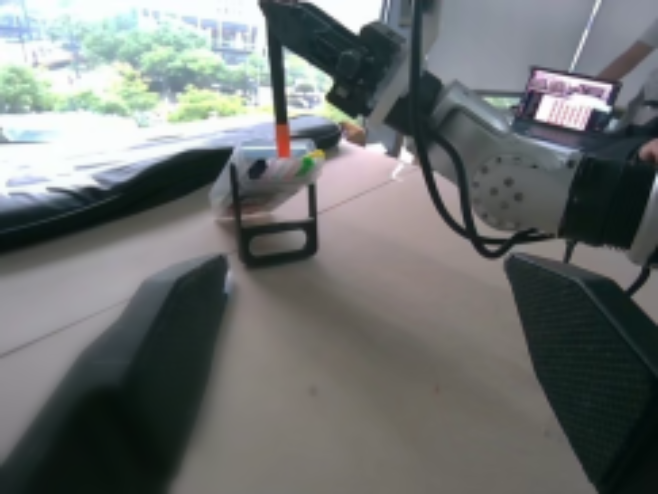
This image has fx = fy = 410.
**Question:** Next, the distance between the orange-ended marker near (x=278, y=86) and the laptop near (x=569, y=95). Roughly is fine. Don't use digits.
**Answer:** One thousand three hundred twenty-one millimetres

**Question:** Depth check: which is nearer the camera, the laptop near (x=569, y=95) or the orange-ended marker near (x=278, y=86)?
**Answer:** The orange-ended marker

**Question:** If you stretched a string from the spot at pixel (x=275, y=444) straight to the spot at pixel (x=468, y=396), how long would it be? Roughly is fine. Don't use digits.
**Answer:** One hundred thirty millimetres

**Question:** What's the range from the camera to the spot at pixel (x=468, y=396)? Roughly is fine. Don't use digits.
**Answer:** Two hundred sixty-five millimetres

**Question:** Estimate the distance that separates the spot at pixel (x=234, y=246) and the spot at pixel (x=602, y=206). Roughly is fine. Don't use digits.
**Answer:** Two hundred ninety-five millimetres

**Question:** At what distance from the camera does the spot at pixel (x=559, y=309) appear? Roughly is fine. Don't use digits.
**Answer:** Seventy-seven millimetres

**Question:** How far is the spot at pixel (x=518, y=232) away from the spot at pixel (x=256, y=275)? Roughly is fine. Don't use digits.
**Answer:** Two hundred eleven millimetres

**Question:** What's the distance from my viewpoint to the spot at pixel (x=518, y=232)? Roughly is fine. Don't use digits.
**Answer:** Two hundred seventy-five millimetres

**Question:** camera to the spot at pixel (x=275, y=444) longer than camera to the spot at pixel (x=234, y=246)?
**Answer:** No

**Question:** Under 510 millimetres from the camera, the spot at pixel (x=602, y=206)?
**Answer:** Yes

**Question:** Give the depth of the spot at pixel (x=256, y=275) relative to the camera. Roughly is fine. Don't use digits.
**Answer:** Three hundred fifty-three millimetres

